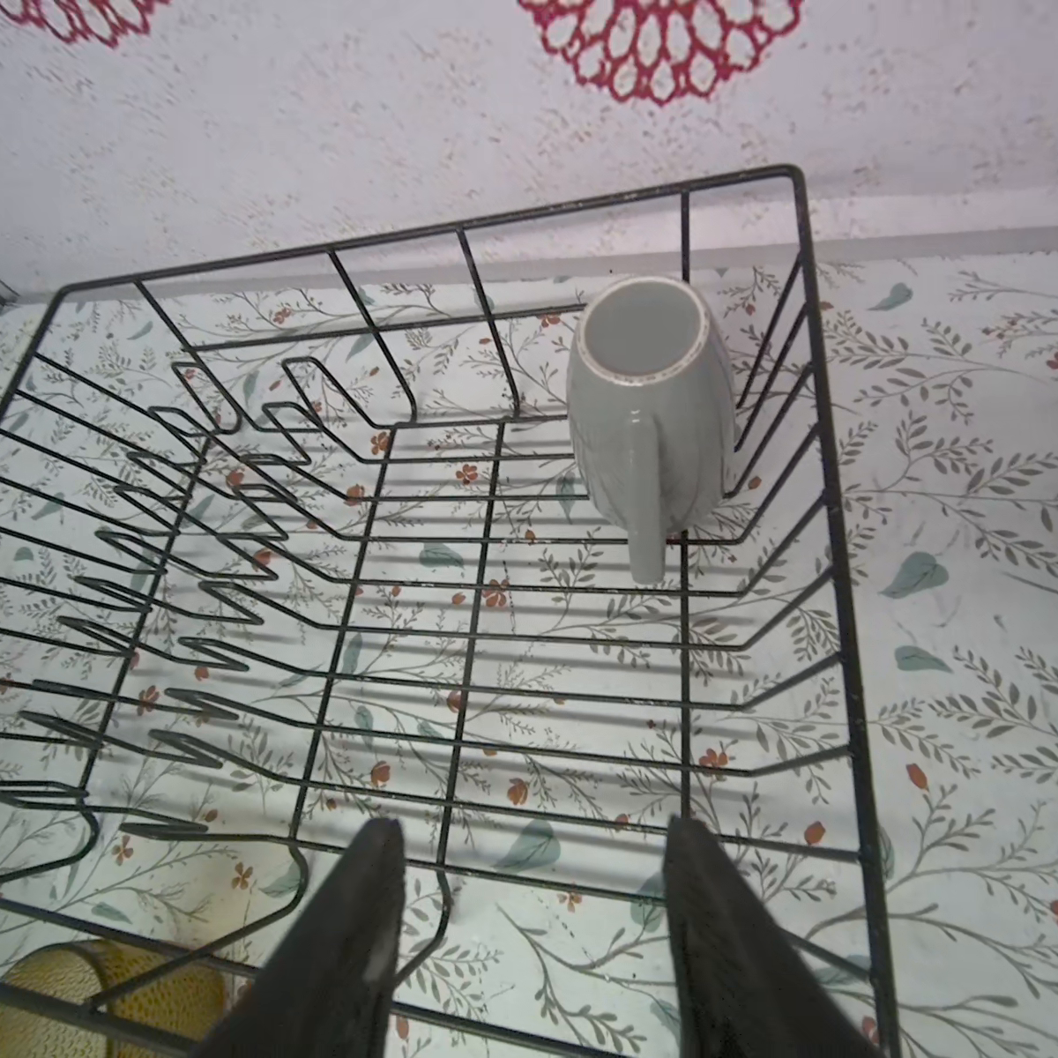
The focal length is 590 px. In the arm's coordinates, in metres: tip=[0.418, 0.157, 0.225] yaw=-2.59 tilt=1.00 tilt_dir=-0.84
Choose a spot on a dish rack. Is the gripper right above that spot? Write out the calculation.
Dish rack: at (279, 563)
Going straight down, the gripper lands at: (659, 871)
Offset right in the image ≈ -0.235 m
Offset up in the image ≈ 0.168 m
Image right, in the arm's axes = (cos(yaw), sin(yaw)) = (cos(-2.59), sin(-2.59)) = (-0.852, -0.524)
Image up, in the arm's axes = (-sin(yaw), cos(yaw)) = (0.524, -0.852)
Move = offset right × image right + offset up × image up = -0.235 × (-0.852, -0.524) + 0.168 × (0.524, -0.852) = (0.288, -0.020) m
Goal = tip + move = (0.418, 0.157) + (0.288, -0.020) = (0.706, 0.137) m
Length of the move = √(0.288² + (-0.020)²) = 0.289 m
Lined up (within 0.02 m)? 0.289 ≥ 0.02, so no
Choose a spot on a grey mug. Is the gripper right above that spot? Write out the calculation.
Grey mug: at (649, 398)
Going straight down, the gripper lands at: (659, 871)
Offset right in the image ≈ 0.022 m
Offset up in the image ≈ 0.148 m
Image right, in the arm's axes = (cos(yaw), sin(yaw)) = (cos(-2.59), sin(-2.59)) = (-0.852, -0.524)
Image up, in the arm's axes = (-sin(yaw), cos(yaw)) = (0.524, -0.852)
Move = offset right × image right + offset up × image up = 0.022 × (-0.852, -0.524) + 0.148 × (0.524, -0.852) = (0.059, -0.138) m
Goal = tip + move = (0.418, 0.157) + (0.059, -0.138) = (0.477, 0.019) m
Length of the move = √(0.059² + (-0.138)²) = 0.150 m
Lined up (within 0.02 m)? 0.150 ≥ 0.02, so no
